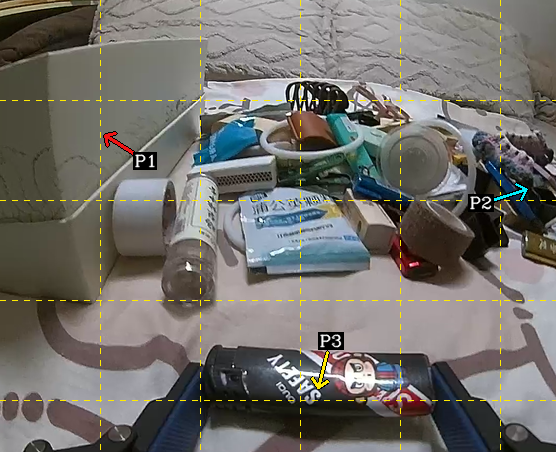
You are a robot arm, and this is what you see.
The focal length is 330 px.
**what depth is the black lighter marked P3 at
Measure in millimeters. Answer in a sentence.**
That's 94 mm.

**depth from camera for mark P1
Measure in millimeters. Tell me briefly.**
Roughly 143 mm from the viewpoint.

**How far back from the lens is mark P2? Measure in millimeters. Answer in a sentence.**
I'd say 222 mm.

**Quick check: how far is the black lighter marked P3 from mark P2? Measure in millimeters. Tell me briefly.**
Estimated: 257 mm.

